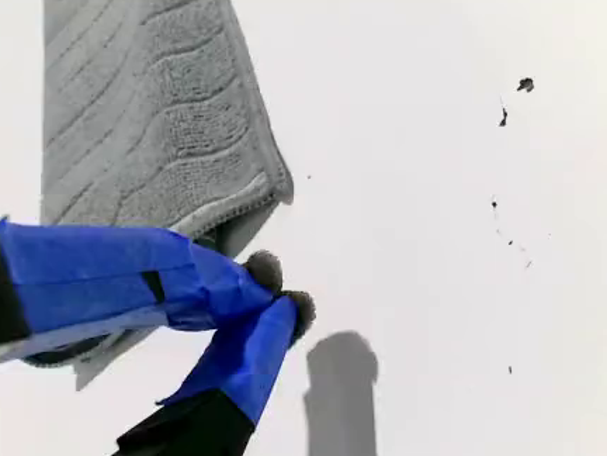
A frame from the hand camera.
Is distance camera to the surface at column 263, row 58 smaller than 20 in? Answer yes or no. yes
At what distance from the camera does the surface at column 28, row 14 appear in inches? ~14.8 in
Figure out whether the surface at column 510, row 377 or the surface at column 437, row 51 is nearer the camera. the surface at column 510, row 377
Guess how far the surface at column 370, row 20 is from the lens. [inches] ~7.3 in
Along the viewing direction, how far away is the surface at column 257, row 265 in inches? ~7.4 in
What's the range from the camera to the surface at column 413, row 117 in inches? ~6.5 in
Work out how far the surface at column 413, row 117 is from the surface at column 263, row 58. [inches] ~3.0 in
